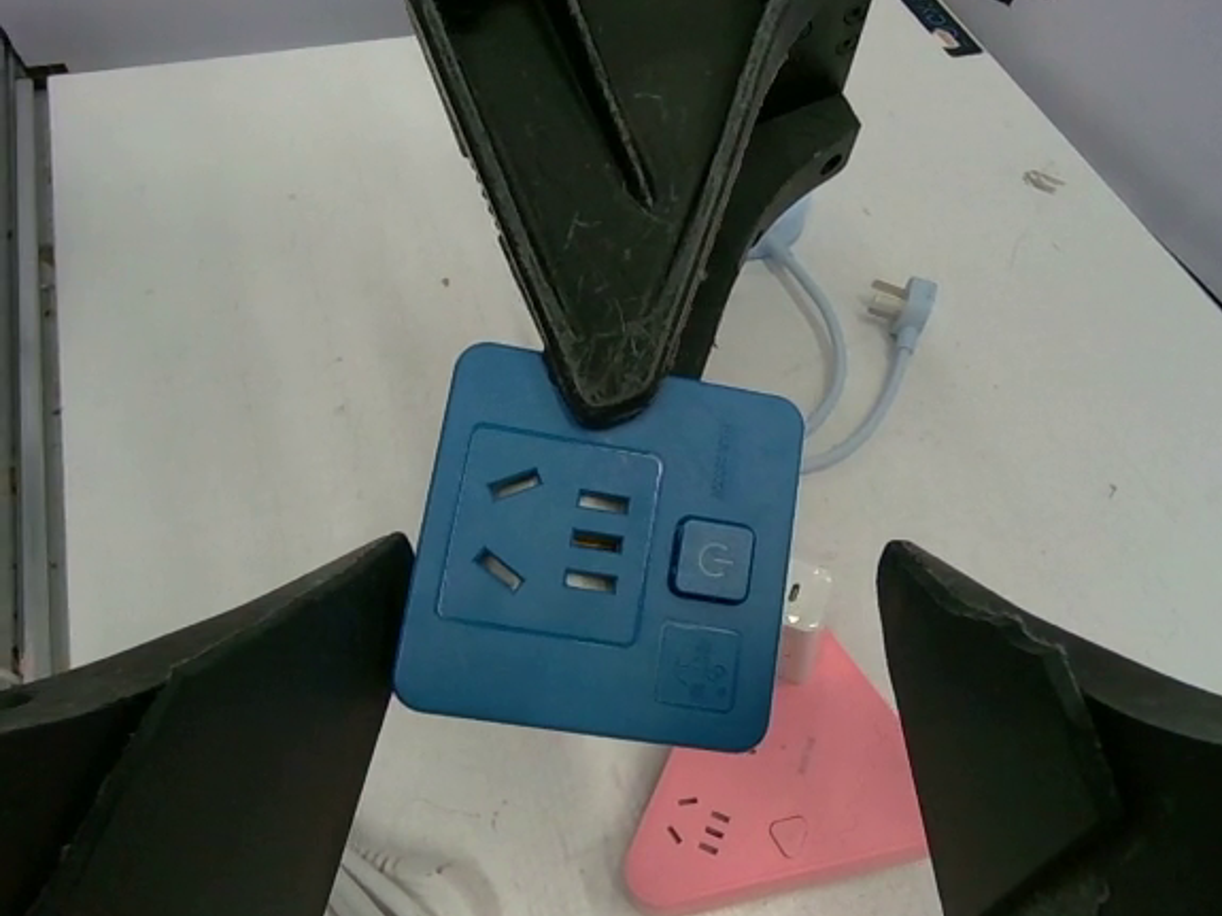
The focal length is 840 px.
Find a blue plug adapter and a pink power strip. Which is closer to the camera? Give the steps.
Blue plug adapter: at (598, 583), depth: about 13.0 cm
Pink power strip: at (815, 806), depth: about 32.8 cm
Depths: 13.0 < 32.8
Closer: blue plug adapter
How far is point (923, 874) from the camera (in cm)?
35.8
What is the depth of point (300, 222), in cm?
51.5
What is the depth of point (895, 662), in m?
0.141
